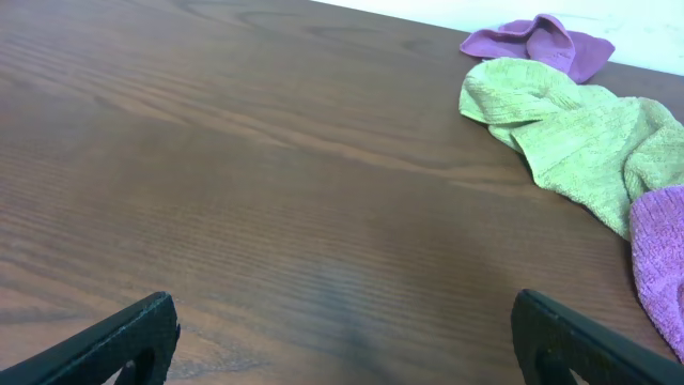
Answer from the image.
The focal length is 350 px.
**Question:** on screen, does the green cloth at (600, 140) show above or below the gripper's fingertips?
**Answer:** above

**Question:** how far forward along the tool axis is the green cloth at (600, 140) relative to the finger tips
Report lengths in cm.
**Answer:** ~23.4 cm

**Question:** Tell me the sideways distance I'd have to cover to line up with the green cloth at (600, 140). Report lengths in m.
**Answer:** right: 0.237 m

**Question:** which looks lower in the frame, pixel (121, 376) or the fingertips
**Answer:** pixel (121, 376)

